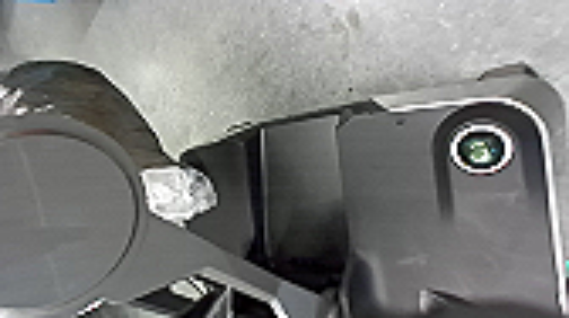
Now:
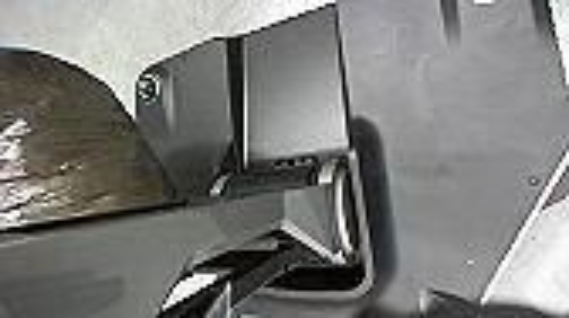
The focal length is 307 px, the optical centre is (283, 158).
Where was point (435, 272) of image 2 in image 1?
out of view
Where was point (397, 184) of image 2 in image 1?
out of view
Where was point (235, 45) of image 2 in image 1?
[254, 144]
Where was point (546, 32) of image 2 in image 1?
[540, 218]
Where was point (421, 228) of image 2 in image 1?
out of view
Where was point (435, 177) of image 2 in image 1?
out of view
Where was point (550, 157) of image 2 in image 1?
out of view
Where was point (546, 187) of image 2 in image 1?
out of view
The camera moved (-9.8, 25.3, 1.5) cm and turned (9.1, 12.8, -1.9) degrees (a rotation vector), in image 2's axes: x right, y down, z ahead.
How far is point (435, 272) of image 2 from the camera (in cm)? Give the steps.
Match in image 1: out of view, so can't triangulate
Depth ≈ 35.1 cm
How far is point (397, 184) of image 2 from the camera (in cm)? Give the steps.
Match in image 1: out of view, so can't triangulate
Depth ≈ 37.1 cm
